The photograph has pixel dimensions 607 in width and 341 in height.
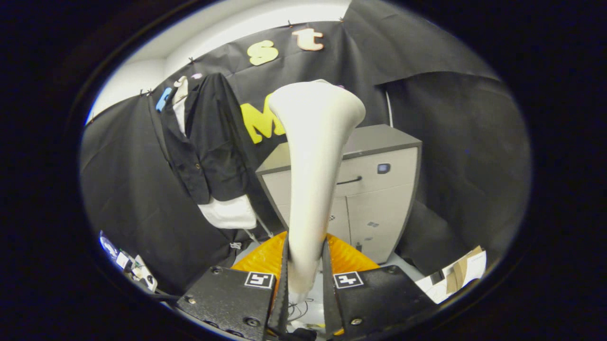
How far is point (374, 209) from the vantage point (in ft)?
1.03

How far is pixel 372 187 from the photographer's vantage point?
11.41 inches

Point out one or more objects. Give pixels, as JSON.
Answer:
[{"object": "white shirt", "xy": [179, 115]}, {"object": "dark handle", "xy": [358, 179]}, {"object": "cream-white plastic garment steamer", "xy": [313, 161]}]

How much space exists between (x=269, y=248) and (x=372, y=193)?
0.836ft

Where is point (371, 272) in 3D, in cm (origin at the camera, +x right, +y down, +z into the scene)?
(3.5, 6.4, 6.1)

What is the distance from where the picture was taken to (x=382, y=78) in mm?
546

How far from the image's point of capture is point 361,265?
0.250 feet

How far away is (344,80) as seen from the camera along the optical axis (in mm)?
558

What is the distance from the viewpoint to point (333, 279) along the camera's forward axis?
0.06 m

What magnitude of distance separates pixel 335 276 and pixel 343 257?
0.03 meters

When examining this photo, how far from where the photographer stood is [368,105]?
0.61m

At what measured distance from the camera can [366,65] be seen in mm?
516

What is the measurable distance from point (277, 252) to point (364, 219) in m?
0.28

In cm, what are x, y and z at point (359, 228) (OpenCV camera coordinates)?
(12.8, 16.0, 34.2)
